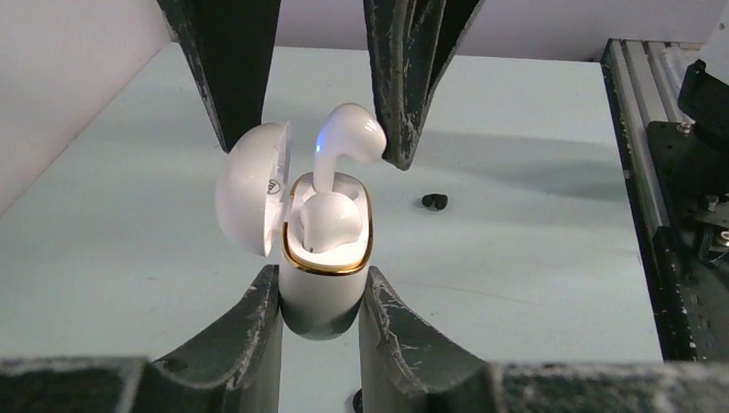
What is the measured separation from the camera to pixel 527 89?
672 millimetres

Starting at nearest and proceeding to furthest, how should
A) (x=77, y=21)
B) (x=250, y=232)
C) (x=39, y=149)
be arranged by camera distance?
(x=250, y=232) < (x=39, y=149) < (x=77, y=21)

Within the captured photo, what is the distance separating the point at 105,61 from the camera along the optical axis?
2.280 ft

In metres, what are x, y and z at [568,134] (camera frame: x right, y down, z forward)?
(0.251, -0.089, 0.600)

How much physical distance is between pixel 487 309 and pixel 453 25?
32.7cm

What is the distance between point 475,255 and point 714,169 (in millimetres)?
244

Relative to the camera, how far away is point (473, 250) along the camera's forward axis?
478mm

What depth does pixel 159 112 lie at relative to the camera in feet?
2.212

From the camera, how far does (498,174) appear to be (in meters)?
0.554

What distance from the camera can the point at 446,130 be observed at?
0.614 metres

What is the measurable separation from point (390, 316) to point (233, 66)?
4.28 inches

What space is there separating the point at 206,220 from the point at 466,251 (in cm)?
28.5

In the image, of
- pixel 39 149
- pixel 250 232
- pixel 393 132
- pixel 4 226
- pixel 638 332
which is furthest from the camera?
pixel 39 149

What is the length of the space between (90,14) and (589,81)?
0.718 meters

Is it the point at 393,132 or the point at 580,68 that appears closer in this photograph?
the point at 393,132

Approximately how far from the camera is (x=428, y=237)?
1.614 ft

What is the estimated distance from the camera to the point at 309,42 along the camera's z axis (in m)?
0.840

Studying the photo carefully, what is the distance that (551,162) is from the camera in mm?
565

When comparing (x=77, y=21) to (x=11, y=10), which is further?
(x=77, y=21)

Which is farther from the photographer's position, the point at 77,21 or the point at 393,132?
the point at 77,21

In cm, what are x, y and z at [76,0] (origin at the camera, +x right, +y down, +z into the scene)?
(-40.2, -28.7, 63.1)

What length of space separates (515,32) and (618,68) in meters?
0.164

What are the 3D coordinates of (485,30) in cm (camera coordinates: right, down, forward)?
(19.2, -28.2, 77.3)
